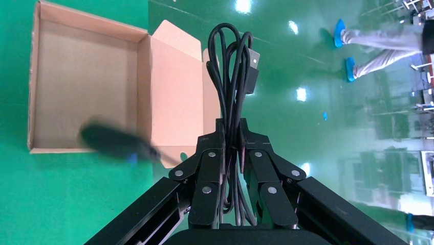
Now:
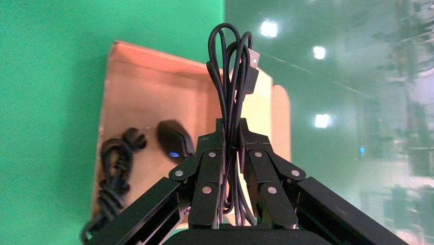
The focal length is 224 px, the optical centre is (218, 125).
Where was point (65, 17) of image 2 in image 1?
out of view
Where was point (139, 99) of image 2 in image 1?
[70, 55]
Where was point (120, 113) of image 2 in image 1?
[52, 66]
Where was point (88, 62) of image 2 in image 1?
[17, 21]
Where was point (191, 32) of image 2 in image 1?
out of view
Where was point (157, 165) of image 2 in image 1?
[90, 110]
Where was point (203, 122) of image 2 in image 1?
[135, 77]
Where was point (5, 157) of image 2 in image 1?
out of view
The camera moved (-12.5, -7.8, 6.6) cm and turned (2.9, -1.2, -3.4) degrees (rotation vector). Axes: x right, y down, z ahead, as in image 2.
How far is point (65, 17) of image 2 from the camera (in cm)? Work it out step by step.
Same point in image 1: out of view, so can't triangulate
Depth ≈ 28.9 cm
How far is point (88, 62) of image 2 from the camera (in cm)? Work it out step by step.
Same point in image 1: (17, 21)
Lens distortion: small
Without the rotation = (17, 21) rotated by (-2.9, 1.2, 3.4) degrees = (36, 25)
Parallax in x = 36 - 88 = -52 px
Pixels from centre = 36 - 218 = -182 px
Depth = (focal length × move right - pixels from centre × move ahead) / parallax = (224 × (-12.5) - (-182) × 6.6) / (-52) = (-2800 - (-1201.2)) / (-52) = -1598.8 / (-52) = 30.7 cm
